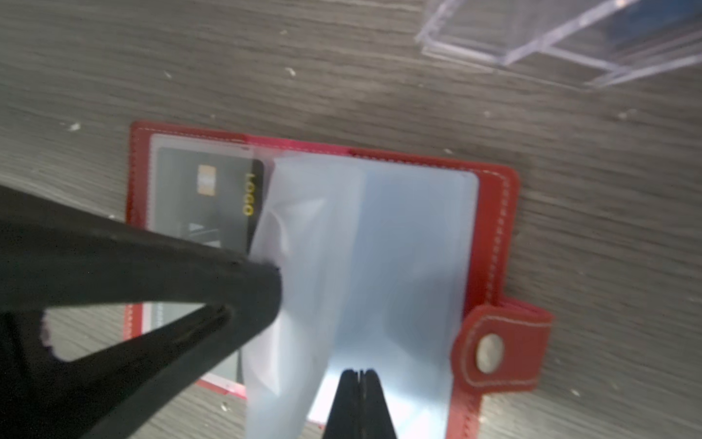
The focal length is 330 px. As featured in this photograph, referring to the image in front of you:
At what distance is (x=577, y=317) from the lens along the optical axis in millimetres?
106

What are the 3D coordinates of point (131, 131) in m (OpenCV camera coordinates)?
(-0.099, -0.038, 0.150)

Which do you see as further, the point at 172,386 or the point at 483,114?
the point at 483,114

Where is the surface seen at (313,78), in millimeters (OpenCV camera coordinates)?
(-15, -51, 125)

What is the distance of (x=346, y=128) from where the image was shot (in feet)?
0.404

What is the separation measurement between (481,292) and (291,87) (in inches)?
3.95

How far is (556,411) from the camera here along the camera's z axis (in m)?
0.111

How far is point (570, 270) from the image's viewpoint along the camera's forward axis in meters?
0.105

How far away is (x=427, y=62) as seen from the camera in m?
0.112

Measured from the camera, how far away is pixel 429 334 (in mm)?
113

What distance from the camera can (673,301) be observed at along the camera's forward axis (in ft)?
0.318

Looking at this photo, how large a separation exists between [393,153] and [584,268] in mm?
72

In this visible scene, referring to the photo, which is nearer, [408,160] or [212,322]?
[212,322]

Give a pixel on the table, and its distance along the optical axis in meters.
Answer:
[269, 30], 0.129 meters

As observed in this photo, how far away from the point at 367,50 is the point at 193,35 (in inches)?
3.10

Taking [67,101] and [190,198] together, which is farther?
[67,101]

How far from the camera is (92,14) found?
15.5cm

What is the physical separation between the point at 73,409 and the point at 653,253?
0.504 feet
